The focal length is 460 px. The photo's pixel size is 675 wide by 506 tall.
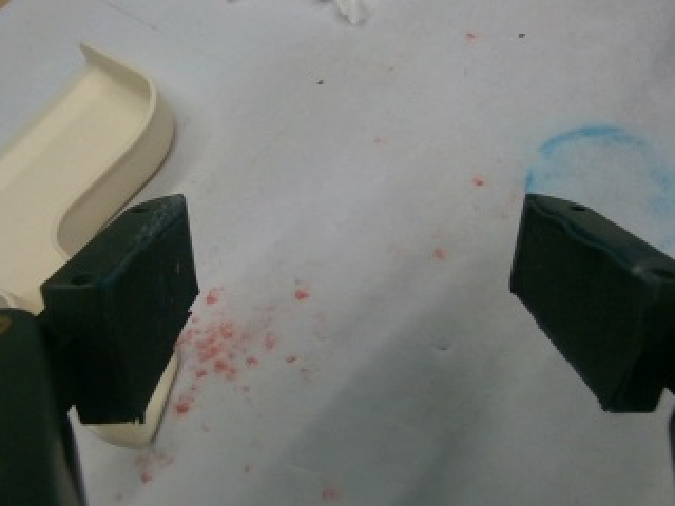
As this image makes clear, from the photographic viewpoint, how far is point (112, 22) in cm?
26.6

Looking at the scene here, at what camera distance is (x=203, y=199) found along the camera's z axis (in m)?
0.180

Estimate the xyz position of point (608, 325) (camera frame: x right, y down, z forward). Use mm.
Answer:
(47, 13, 80)

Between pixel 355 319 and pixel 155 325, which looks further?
pixel 355 319

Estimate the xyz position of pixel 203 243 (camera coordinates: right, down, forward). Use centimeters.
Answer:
(-5.0, -0.4, 17.0)

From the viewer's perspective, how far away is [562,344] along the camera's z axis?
0.093 m

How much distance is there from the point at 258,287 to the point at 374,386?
5.2cm

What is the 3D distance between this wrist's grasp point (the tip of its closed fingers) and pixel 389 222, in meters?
0.048

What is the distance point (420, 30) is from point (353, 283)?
0.387ft

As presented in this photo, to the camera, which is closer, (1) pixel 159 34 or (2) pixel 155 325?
(2) pixel 155 325

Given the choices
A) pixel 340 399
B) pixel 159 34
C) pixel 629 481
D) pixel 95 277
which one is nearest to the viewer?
pixel 95 277

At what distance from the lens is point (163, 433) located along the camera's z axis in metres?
0.139

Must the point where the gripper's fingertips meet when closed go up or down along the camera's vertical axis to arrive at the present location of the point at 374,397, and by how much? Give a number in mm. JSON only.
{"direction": "down", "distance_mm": 45}

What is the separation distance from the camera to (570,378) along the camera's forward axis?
0.388 ft

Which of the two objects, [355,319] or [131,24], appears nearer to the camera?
[355,319]

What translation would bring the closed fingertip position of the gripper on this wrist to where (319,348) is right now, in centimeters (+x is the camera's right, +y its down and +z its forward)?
(-0.9, 3.4, 3.1)

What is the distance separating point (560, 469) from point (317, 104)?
0.151 meters

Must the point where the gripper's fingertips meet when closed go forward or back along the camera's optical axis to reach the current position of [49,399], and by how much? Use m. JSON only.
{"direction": "back", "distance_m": 0.050}

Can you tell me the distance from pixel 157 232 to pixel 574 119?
13.8 centimetres

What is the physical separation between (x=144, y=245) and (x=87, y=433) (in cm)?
9.5

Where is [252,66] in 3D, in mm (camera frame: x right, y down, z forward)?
(-40, -87, 212)

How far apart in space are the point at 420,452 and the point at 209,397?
6.5 cm

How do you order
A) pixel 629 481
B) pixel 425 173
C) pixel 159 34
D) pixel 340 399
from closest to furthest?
1. pixel 629 481
2. pixel 340 399
3. pixel 425 173
4. pixel 159 34

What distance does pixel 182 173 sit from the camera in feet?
0.623

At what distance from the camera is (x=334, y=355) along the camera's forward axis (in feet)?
0.450

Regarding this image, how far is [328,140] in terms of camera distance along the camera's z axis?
0.584 ft

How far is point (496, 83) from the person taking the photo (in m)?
0.170
